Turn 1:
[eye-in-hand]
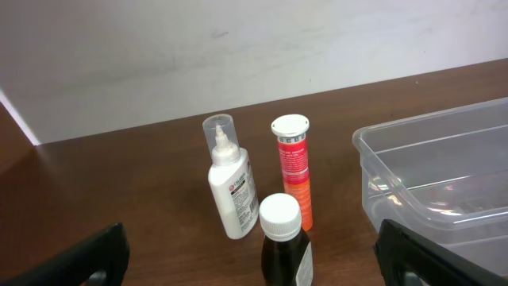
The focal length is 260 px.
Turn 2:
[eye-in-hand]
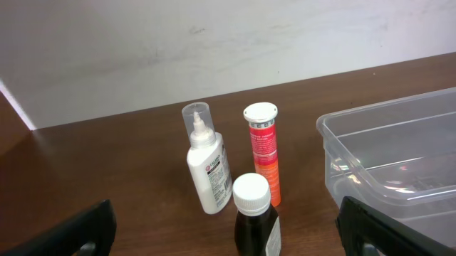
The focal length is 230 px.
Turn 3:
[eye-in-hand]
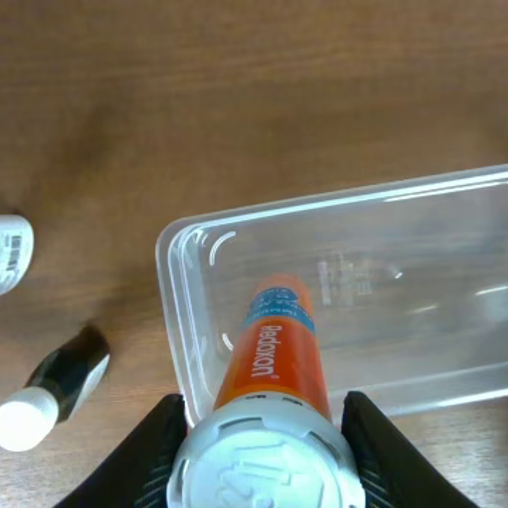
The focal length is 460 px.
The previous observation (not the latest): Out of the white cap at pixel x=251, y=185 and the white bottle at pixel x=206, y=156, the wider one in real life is the white bottle.
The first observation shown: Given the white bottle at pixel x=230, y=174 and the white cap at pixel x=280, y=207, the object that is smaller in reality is the white cap.
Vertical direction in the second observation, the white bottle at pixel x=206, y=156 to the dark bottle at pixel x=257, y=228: down.
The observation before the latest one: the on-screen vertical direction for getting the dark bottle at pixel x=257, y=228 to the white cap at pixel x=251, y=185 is up
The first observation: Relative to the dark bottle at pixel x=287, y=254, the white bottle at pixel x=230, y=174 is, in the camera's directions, 47 millimetres to the left, 48 millimetres up and 70 millimetres forward.
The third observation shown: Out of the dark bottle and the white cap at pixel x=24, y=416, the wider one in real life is the dark bottle.
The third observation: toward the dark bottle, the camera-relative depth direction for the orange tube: farther
